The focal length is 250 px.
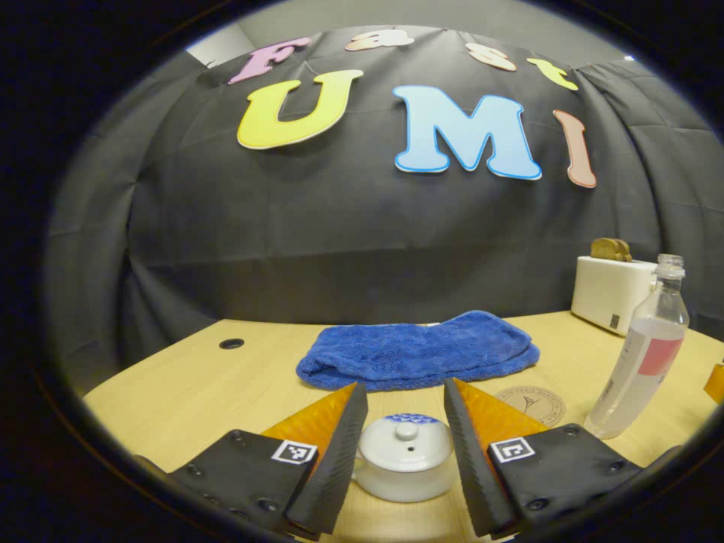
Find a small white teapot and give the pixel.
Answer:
(405, 468)

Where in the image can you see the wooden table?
[207, 392]

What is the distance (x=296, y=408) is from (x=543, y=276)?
23.70 inches

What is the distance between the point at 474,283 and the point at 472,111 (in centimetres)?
50.5

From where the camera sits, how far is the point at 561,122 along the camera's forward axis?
1.251 feet

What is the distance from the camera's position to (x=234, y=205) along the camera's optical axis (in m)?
0.548

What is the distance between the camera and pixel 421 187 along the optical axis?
1.618 feet

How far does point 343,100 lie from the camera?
48.0 centimetres

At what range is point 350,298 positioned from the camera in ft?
1.836

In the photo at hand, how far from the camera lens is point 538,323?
1.413 feet

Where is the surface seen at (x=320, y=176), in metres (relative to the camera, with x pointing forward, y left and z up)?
(0.525, 0.106, 0.253)

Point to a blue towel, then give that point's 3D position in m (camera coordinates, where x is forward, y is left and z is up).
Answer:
(418,351), at (0.340, -0.082, -0.137)

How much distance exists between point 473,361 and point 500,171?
18.67 inches

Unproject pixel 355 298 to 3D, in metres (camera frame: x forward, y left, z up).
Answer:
(0.558, 0.016, -0.070)

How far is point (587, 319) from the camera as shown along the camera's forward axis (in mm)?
365

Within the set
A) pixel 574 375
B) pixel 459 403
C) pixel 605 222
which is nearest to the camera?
pixel 459 403

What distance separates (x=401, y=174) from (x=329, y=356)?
440 millimetres

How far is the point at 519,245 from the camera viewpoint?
471 millimetres

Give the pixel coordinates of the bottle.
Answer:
(640, 362)

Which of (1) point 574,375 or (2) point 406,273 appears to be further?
(2) point 406,273

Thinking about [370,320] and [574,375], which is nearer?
[574,375]
